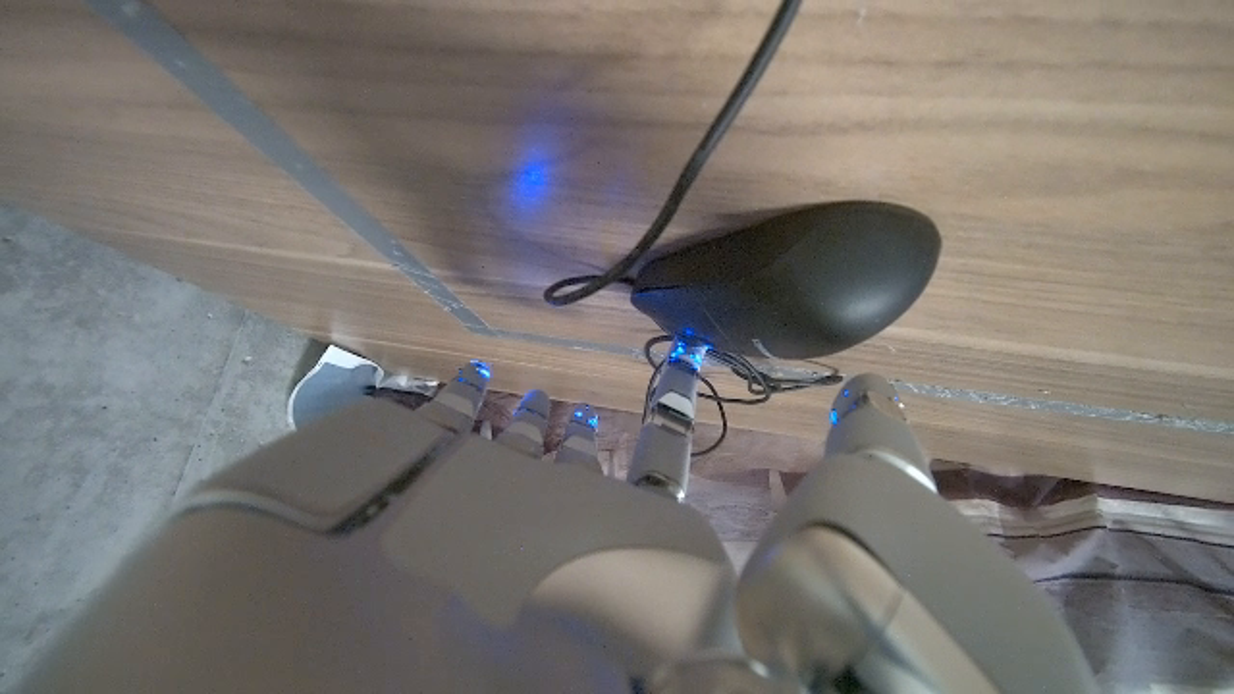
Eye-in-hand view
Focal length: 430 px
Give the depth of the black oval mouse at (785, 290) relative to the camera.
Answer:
135 millimetres.
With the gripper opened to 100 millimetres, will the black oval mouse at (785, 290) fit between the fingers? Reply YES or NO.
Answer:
YES.
